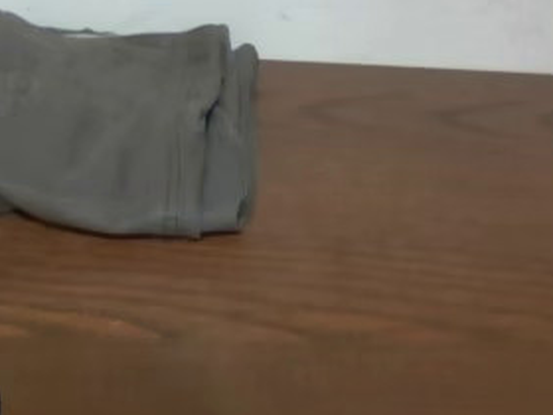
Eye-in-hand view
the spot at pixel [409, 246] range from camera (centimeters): 39.3
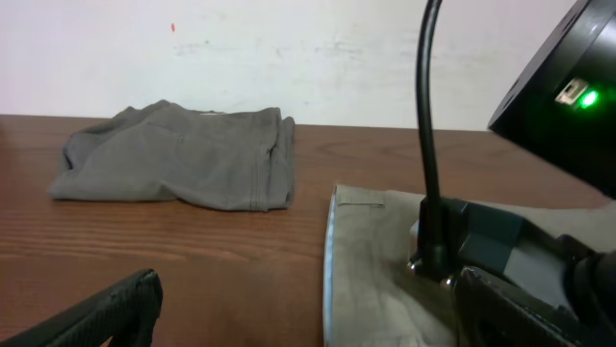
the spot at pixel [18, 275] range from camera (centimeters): 28.5
